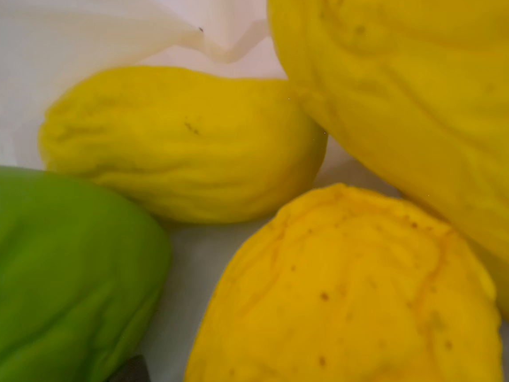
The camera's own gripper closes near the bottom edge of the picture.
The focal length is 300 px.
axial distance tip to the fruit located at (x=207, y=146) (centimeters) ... 2.6
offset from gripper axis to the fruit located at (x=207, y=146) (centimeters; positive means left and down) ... (+2.5, -6.0)
